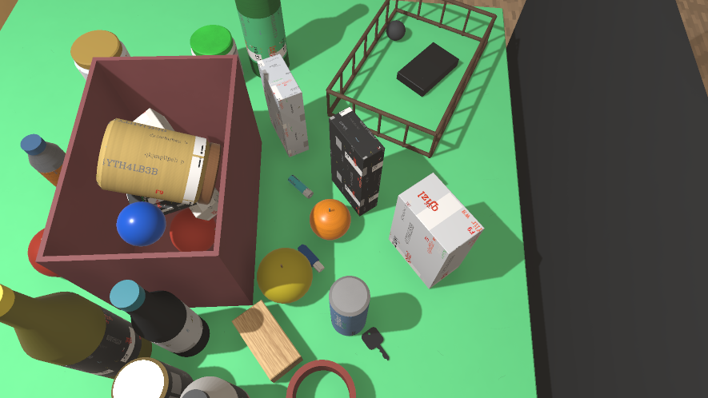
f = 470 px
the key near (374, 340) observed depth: 69.5 cm.
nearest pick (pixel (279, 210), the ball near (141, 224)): The ball near (141, 224).
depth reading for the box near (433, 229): 61.0 cm.
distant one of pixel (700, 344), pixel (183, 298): Pixel (183, 298).
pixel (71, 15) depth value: 99.1 cm.
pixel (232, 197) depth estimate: 60.1 cm.
